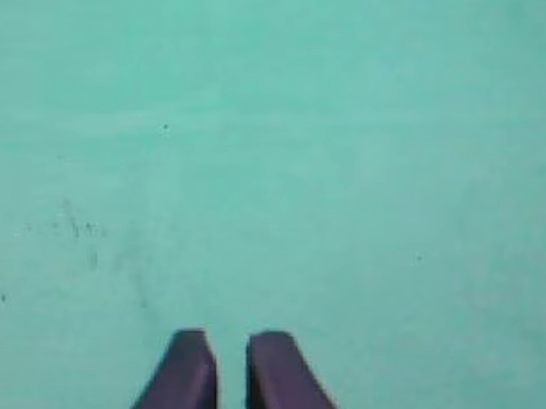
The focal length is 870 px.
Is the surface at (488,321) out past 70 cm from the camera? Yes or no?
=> no
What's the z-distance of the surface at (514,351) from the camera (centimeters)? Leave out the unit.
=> 29.7
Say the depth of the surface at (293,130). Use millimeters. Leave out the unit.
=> 393
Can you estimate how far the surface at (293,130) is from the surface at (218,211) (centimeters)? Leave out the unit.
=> 6.1
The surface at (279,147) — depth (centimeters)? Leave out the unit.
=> 38.4
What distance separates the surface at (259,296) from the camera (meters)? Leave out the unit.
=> 0.320
